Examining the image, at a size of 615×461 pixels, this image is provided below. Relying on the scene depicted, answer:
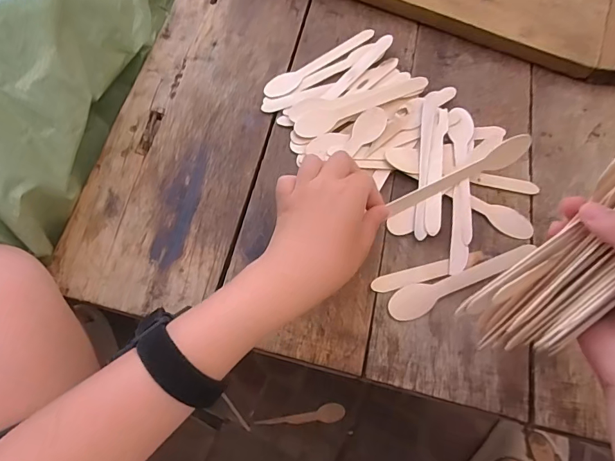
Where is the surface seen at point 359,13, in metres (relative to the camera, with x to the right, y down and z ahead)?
(0.063, -0.266, 0.521)

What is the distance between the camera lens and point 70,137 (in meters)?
0.36

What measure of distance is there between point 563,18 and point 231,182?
438mm

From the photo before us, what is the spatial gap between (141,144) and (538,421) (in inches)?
17.26

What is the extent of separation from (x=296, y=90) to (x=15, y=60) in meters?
0.26

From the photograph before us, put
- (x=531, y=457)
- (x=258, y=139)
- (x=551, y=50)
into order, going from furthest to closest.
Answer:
(x=531, y=457) → (x=551, y=50) → (x=258, y=139)

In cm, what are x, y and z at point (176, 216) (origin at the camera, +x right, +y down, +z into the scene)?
(-12.7, -1.4, 39.9)

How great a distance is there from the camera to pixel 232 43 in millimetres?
488

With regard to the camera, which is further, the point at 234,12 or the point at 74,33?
the point at 234,12

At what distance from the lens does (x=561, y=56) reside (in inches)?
19.61

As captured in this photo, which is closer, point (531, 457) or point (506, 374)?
point (506, 374)

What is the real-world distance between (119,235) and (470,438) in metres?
0.64

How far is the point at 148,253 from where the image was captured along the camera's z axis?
383 mm

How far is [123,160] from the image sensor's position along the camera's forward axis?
0.42 metres

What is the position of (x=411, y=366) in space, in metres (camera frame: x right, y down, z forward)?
(0.086, 0.113, 0.358)

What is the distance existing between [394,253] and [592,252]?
0.16m

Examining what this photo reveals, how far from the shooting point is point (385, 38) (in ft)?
1.58

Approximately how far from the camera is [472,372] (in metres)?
0.36

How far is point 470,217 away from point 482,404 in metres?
0.17

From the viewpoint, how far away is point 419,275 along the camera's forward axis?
0.39 metres

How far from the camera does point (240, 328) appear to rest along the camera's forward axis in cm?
28.3

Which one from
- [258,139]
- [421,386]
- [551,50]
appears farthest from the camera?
[551,50]
